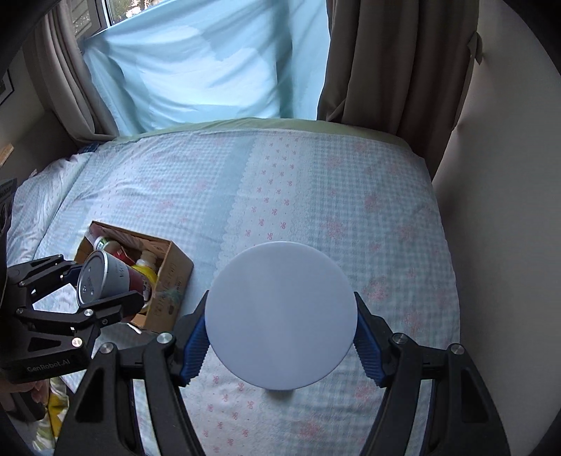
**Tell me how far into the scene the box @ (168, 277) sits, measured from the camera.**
approx. 35.0 centimetres

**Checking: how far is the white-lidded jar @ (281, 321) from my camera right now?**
approx. 8.7 centimetres

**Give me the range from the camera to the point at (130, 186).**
approx. 58.5 centimetres

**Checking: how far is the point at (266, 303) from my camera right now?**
approx. 9.0 centimetres

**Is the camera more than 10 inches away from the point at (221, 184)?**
yes

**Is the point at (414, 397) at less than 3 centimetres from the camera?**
no

